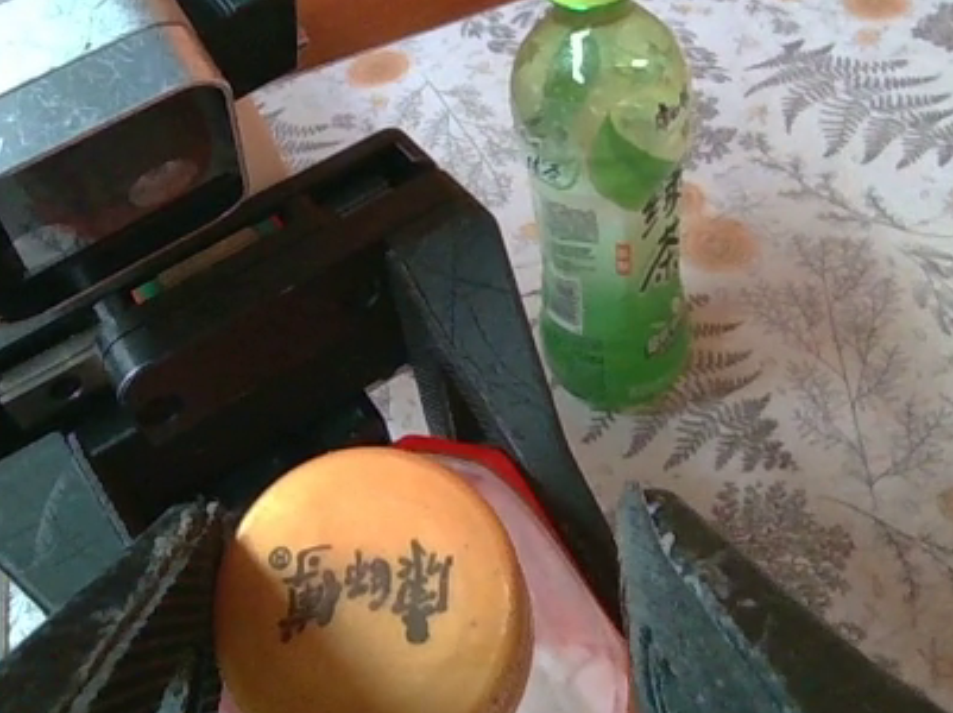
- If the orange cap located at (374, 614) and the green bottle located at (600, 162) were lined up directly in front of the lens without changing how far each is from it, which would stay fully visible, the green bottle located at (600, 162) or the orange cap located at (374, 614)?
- The orange cap
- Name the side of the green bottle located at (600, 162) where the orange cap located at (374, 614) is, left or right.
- Left
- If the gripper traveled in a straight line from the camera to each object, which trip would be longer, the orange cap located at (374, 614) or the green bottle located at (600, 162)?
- The green bottle
